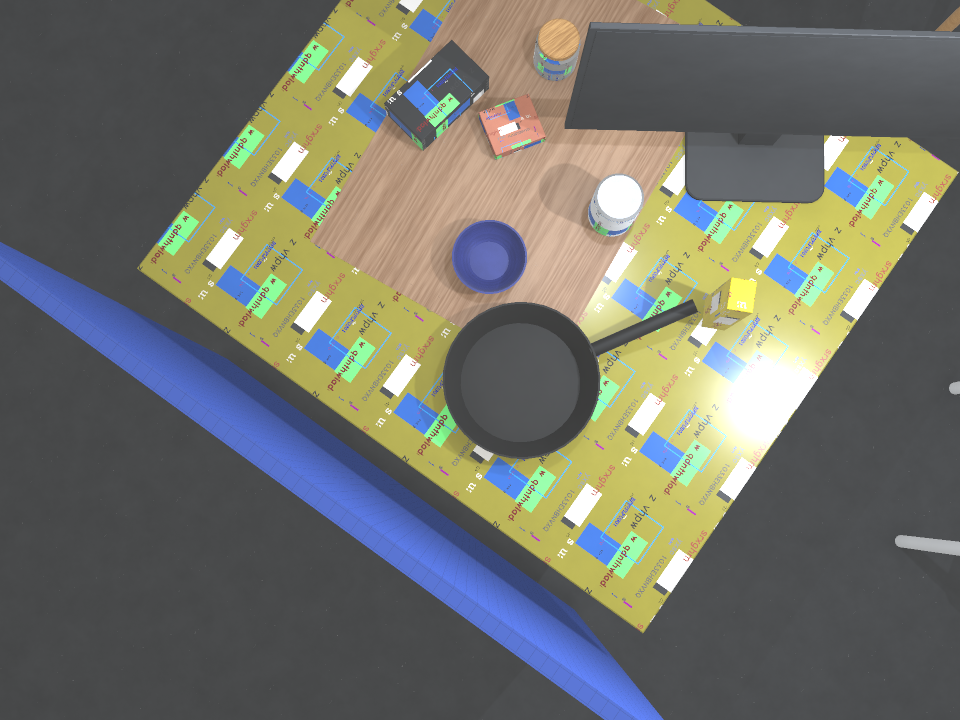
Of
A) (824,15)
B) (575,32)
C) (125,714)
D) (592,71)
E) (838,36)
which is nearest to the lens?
(838,36)

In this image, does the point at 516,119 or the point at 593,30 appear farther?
the point at 516,119

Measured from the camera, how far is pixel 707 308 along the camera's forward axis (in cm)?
176.9

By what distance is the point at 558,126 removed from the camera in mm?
1831

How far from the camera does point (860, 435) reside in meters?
2.666

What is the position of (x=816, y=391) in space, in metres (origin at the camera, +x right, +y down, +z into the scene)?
(0.786, 0.074, 2.677)

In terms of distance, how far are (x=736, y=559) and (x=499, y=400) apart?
1.096 metres

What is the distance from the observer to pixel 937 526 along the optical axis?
264.4cm

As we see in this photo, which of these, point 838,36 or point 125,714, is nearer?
point 838,36

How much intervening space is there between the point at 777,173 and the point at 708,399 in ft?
1.233

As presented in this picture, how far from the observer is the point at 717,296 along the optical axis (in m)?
1.702

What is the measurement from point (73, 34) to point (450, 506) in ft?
4.758

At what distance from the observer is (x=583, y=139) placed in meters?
1.828

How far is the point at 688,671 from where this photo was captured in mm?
2605

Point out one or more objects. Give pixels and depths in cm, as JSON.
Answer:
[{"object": "can", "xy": [615, 204], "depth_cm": 170.5}, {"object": "pan", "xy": [530, 376], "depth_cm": 178.2}]

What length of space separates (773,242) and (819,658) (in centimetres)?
121.7

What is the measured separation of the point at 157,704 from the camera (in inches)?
102.00

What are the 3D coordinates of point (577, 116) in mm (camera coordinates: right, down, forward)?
(142, -355, 1670)
